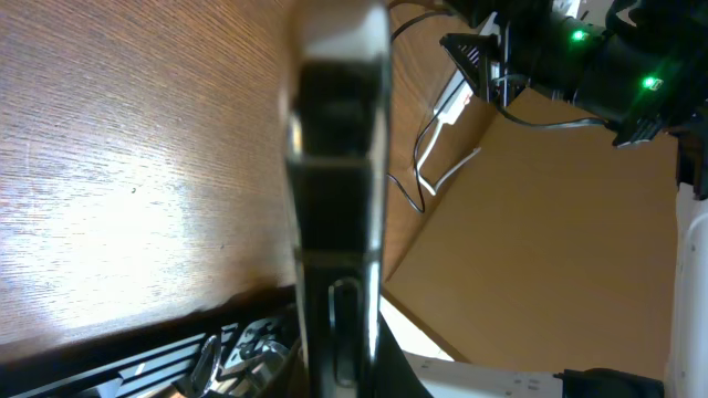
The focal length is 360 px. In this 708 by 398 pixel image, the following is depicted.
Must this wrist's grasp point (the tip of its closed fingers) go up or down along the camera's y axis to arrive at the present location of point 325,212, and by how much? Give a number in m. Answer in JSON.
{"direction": "up", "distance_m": 0.032}

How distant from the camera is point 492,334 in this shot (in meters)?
0.836

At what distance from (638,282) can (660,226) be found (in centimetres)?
12.5

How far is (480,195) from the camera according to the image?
0.902 metres

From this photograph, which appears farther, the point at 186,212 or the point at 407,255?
the point at 407,255

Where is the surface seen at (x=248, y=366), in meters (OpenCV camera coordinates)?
(-0.129, 0.204, 0.435)

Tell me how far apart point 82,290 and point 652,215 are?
3.115 feet

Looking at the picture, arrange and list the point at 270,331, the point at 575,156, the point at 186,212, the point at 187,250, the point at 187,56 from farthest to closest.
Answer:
the point at 575,156, the point at 270,331, the point at 187,250, the point at 186,212, the point at 187,56

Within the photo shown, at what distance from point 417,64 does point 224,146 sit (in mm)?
270

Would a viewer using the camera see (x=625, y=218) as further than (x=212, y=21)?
Yes

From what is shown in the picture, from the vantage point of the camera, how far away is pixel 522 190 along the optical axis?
2.828 ft

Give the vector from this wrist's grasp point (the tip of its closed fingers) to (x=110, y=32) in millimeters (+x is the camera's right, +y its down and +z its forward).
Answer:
(-118, -115, 77)

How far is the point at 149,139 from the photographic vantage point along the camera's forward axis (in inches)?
8.60

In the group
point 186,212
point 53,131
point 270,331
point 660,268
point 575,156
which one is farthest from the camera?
point 575,156

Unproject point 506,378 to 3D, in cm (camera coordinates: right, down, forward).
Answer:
(14.8, 17.5, 34.8)

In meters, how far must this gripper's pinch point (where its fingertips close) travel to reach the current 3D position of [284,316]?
0.375

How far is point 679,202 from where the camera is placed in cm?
26.6

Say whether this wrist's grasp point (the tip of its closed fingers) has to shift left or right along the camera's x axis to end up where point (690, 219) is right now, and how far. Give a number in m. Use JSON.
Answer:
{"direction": "right", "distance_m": 0.236}

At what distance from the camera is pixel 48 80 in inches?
6.44

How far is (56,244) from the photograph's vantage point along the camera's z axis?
8.18 inches

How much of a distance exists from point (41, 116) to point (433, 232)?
853 millimetres

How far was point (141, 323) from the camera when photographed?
299 millimetres

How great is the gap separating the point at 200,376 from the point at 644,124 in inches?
17.55

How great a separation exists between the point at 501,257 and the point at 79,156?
0.844 m

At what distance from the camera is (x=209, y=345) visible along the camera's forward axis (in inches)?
14.22

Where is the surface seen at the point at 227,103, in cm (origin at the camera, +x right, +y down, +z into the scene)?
(-8.8, -6.7, 24.8)
